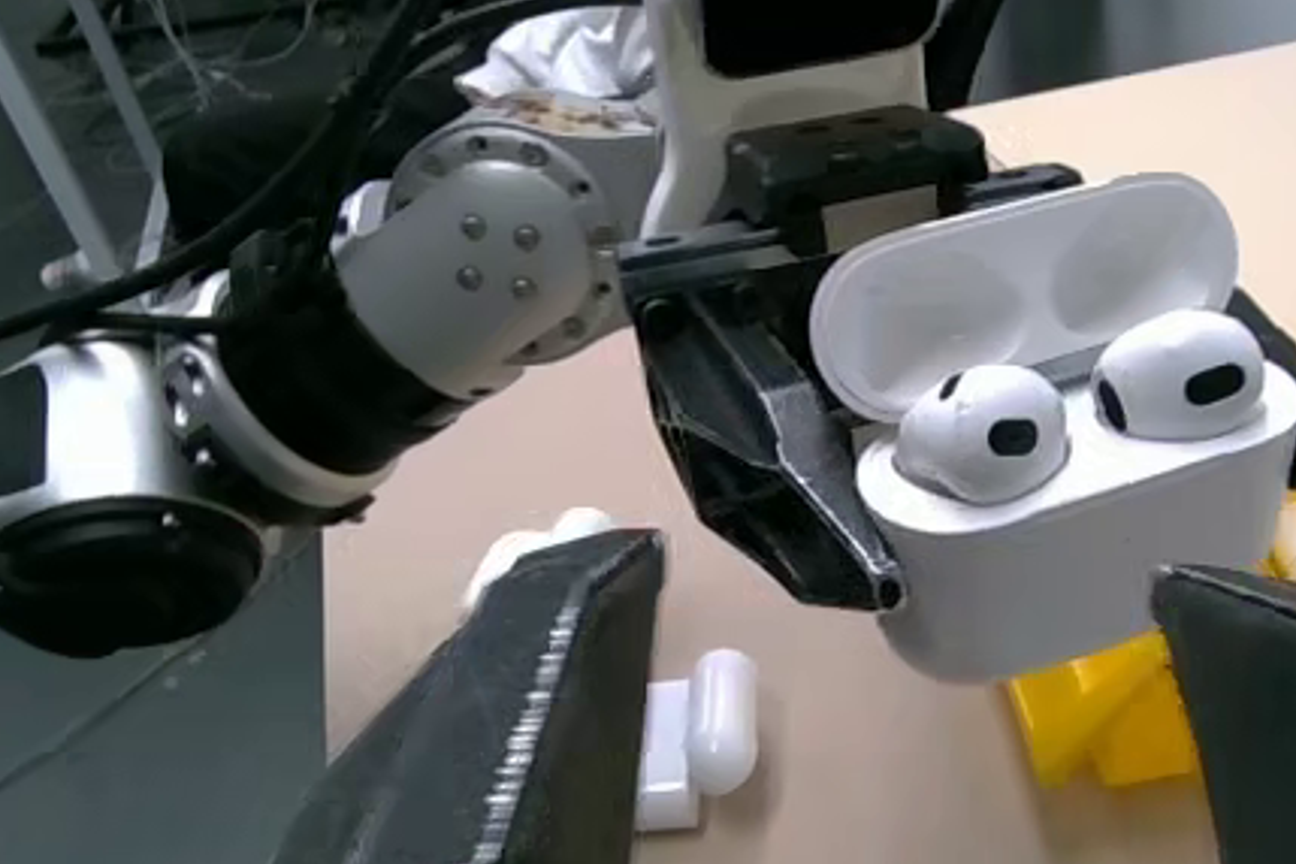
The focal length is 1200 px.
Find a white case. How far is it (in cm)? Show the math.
Pixel: (1031, 584)
Edge pixels: (1015, 202), (1124, 639)
Span in the image = sqrt((1124 - 1015)^2 + (639 - 202)^2) = 450 px
True span ≈ 5.3 cm
Depth = focal length * true span / span in the image = 1200 * 5.3 / 450 = 14.1 cm
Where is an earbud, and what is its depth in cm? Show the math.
Pixel: (983, 436)
Edge pixels: (898, 435), (1064, 435)
Span in the image = 1064 - 898 = 166 px
True span ≈ 1.8 cm
Depth = focal length * true span / span in the image = 1200 * 1.8 / 166 = 13.0 cm
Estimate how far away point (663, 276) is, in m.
0.178
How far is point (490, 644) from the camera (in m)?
0.073
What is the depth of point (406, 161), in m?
0.258
